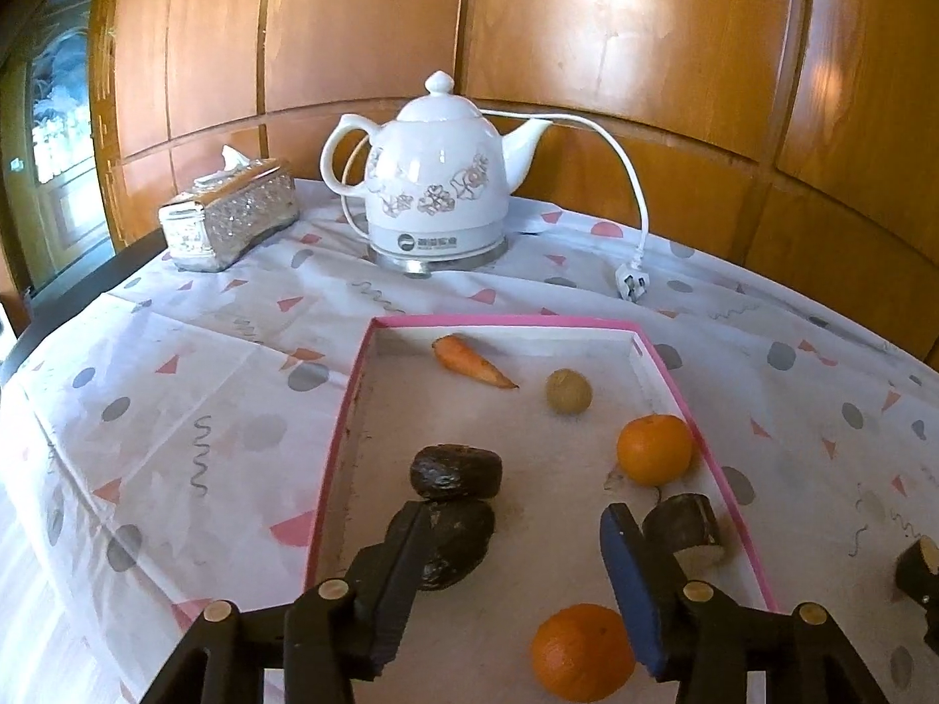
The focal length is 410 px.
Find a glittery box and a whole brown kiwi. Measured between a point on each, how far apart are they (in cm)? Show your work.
Glittery box: pixel (212, 223), depth ≈ 33.8 cm
Whole brown kiwi: pixel (570, 393), depth ≈ 24.0 cm
Gap across the image ≈ 42.8 cm
Depth gap = 33.8 − 24.0 = 9.8 cm
Distance = √(gap across the image² + depth gap²) = √(42.8² + 9.8²) = 43.9 cm
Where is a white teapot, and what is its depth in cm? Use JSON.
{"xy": [441, 172], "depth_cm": 31.2}
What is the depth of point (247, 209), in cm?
37.9
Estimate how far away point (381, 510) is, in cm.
18.6
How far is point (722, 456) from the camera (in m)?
0.237
